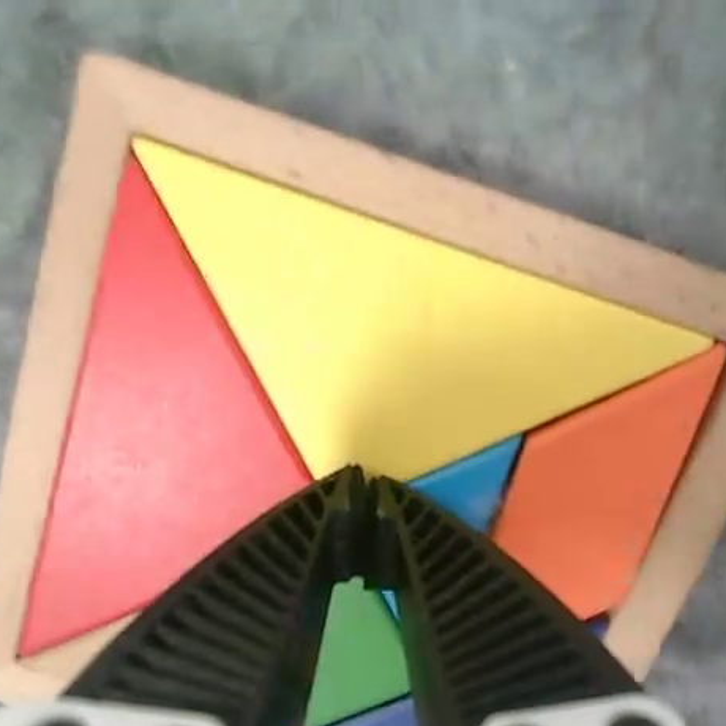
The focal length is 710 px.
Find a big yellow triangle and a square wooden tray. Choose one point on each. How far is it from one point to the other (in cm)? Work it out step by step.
Big yellow triangle: at (374, 333), depth ~ 11.6 cm
Square wooden tray: at (455, 198), depth ~ 11.1 cm
Difference in the image plane ~ 2.4 cm
Depth difference = 11.6 - 11.1 = 0.5 cm
Straight-line distance = sqrt(difference in the image plane**2 + depth difference**2) = sqrt(2.4**2 + 0.5**2) = 2.5 cm
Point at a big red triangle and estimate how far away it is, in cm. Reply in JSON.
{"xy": [161, 426], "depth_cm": 12.1}
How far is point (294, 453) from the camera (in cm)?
12.2
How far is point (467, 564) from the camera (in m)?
0.10
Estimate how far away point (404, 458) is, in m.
0.12
